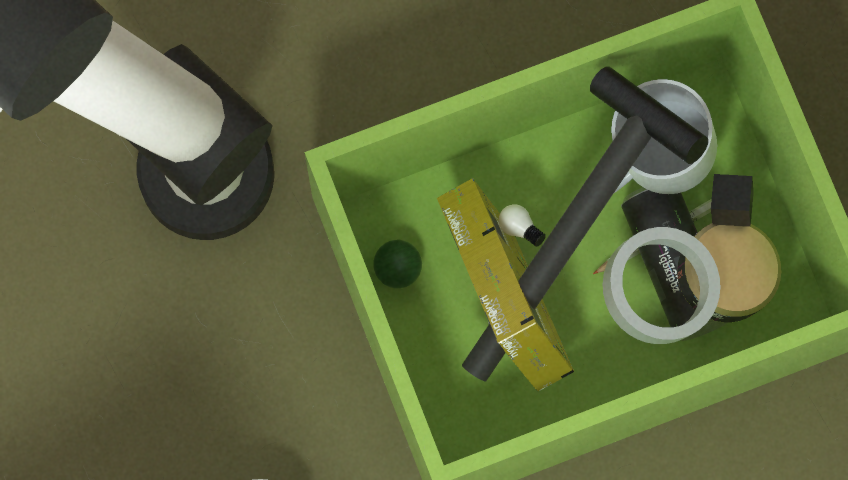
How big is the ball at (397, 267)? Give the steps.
Real size ~ 4.2 cm
Edges: (397, 240), (397, 288)
Size in pixels = 288 - 240 = 48 px
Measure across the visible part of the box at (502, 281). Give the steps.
Real size ~ 18.9 cm
Edges: (460, 185), (548, 385)
Size in pixels = sqrt((548 - 460)**2 + (385 - 185)**2) = 219 px
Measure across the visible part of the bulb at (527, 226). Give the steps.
Real size ~ 4.3 cm
Edges: (500, 213), (545, 235)
Size in pixels = sqrt((545 - 500)**2 + (235 - 213)**2) = 50 px
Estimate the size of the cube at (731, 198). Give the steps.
Real size ~ 4.3 cm
Edges: (730, 225), (733, 175)
Size in pixels = sqrt((733 - 730)**2 + (225 - 175)**2) = 50 px
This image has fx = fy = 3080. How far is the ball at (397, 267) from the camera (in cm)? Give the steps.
Distance from the camera = focal length * real size / size in pixels = 3080 * 4.2 / 48 = 269.5 cm
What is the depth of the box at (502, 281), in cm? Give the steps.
Distance from the camera = focal length * real size / size in pixels = 3080 * 18.9 / 219 = 265.8 cm
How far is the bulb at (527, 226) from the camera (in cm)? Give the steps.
Distance from the camera = focal length * real size / size in pixels = 3080 * 4.3 / 50 = 264.9 cm
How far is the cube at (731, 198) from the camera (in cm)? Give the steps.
Distance from the camera = focal length * real size / size in pixels = 3080 * 4.3 / 50 = 264.9 cm
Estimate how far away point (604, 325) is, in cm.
270.2
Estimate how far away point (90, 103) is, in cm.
214.7
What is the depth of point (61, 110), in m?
2.747
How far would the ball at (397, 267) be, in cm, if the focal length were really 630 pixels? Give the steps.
Distance from the camera = focal length * real size / size in pixels = 630 * 4.2 / 48 = 55.1 cm
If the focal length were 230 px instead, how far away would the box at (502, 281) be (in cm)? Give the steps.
Distance from the camera = focal length * real size / size in pixels = 230 * 18.9 / 219 = 19.8 cm
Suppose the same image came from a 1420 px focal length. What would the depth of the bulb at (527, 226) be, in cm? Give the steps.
Distance from the camera = focal length * real size / size in pixels = 1420 * 4.3 / 50 = 122.1 cm
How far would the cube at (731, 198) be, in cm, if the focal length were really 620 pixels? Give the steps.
Distance from the camera = focal length * real size / size in pixels = 620 * 4.3 / 50 = 53.3 cm
